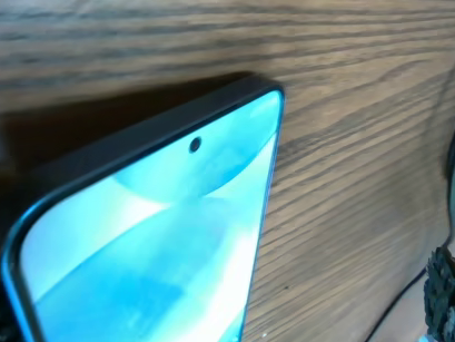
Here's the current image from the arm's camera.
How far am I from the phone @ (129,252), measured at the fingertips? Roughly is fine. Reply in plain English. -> 0.03 m away.
